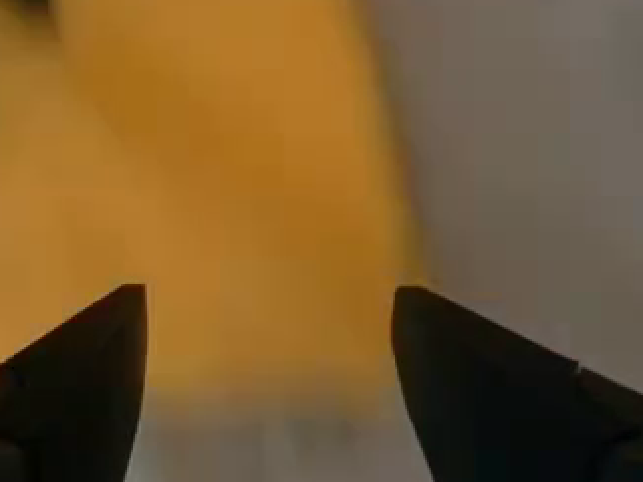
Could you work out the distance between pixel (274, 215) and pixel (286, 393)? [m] 0.042
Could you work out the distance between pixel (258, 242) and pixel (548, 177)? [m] 0.066
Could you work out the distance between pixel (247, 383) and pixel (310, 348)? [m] 0.018
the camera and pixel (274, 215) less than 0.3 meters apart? Yes
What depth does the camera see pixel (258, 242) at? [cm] 15.7
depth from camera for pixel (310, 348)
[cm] 15.3
